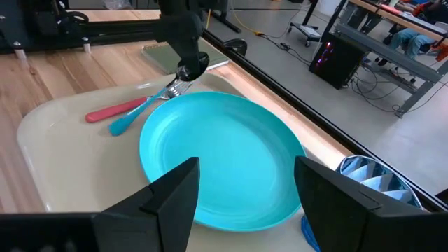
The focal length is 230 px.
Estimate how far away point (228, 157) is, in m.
0.36
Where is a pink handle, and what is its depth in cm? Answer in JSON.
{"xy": [96, 115], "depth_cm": 34.4}
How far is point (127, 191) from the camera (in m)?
0.28
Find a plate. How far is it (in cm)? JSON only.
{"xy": [208, 125], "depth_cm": 38.9}
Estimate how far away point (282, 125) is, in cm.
40.1
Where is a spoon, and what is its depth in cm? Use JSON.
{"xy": [119, 126], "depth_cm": 33.9}
